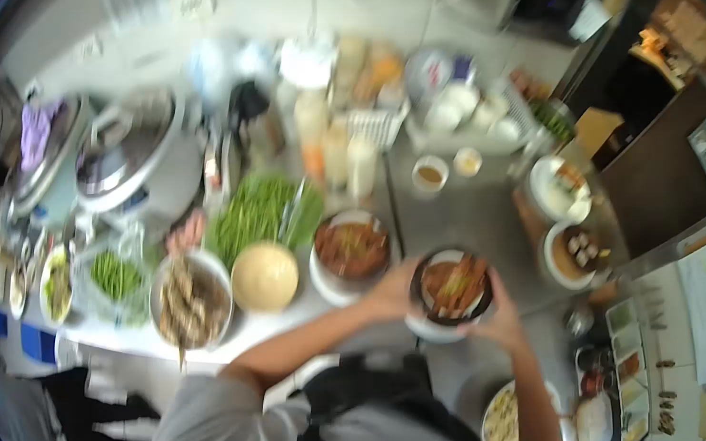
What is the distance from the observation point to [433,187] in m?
0.730

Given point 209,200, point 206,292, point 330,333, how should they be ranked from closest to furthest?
point 330,333, point 206,292, point 209,200

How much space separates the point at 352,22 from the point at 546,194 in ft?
2.349

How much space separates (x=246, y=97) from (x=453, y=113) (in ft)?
1.800

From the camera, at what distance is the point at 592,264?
58.0 cm

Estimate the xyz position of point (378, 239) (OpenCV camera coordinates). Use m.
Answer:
(0.045, 0.034, 0.528)

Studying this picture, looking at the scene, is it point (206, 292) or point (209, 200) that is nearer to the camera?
point (206, 292)

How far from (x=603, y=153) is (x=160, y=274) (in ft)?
9.733

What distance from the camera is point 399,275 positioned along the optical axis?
1.547 ft

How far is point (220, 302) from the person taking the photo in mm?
556

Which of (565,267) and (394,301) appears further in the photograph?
(565,267)

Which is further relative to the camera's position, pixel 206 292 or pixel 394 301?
pixel 206 292

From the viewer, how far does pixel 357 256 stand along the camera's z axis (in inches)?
19.87

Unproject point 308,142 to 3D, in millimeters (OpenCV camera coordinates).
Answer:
(-101, -172, 631)

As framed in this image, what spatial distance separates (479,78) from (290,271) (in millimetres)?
761

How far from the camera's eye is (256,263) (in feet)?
1.968

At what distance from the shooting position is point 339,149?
588mm

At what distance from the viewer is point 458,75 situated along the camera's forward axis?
78.9 cm

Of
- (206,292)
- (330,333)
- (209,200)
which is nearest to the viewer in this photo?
(330,333)

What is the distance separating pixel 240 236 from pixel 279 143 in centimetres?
29.0

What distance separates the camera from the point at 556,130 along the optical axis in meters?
0.759

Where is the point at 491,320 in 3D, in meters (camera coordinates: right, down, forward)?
(0.234, 0.176, 0.444)

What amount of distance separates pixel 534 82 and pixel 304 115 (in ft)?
2.438
